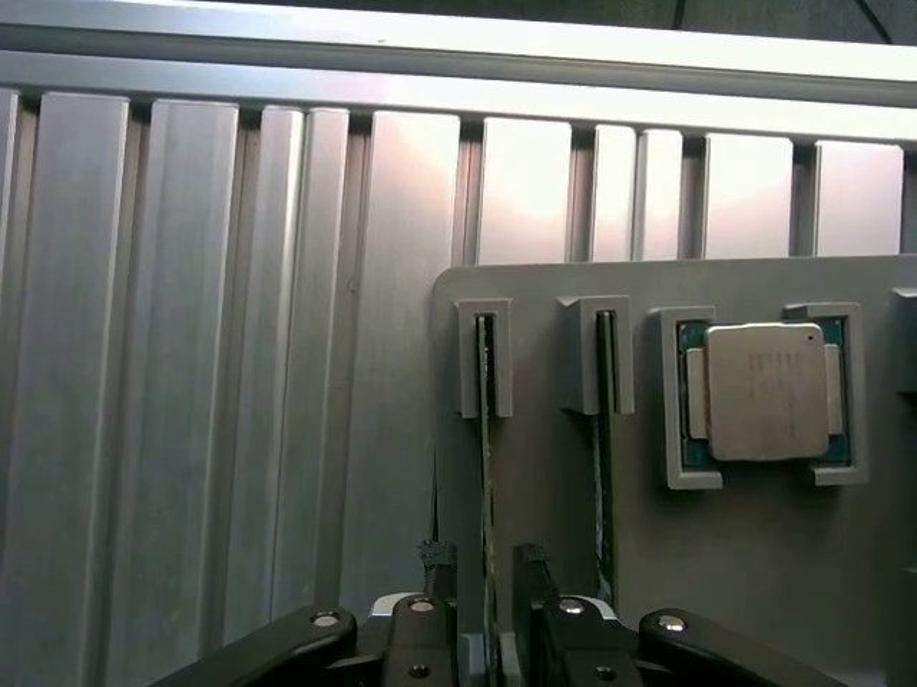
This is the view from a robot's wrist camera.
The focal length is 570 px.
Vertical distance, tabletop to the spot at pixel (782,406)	21 mm
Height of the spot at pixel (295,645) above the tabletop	101 mm
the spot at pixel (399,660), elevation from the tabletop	103 mm
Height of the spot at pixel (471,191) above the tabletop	0 mm
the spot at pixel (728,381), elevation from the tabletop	20 mm
